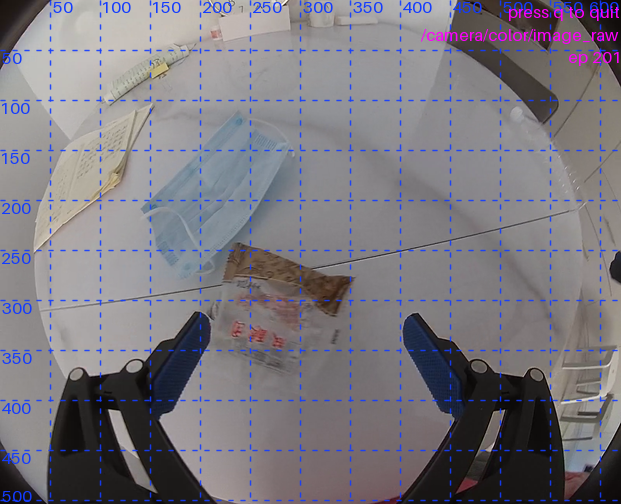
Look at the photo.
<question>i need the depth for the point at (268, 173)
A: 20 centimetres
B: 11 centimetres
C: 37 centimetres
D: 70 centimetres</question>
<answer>A: 20 centimetres</answer>
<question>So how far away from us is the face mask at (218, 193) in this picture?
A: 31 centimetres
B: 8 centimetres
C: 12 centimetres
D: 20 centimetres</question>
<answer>D: 20 centimetres</answer>
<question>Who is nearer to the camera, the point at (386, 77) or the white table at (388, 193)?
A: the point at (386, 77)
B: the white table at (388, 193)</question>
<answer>B: the white table at (388, 193)</answer>
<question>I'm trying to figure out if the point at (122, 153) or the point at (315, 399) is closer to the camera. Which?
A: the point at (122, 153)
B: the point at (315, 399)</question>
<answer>B: the point at (315, 399)</answer>
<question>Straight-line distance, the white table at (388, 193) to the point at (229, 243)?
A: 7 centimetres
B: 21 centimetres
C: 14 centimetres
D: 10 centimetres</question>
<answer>C: 14 centimetres</answer>
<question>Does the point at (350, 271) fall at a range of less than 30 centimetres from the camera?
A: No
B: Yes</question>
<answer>B: Yes</answer>
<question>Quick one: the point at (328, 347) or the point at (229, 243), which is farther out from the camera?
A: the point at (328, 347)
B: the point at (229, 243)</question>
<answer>B: the point at (229, 243)</answer>
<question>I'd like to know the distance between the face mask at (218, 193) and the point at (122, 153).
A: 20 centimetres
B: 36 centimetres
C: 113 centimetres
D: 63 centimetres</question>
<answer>A: 20 centimetres</answer>
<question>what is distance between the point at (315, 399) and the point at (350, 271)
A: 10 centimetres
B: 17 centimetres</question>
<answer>A: 10 centimetres</answer>
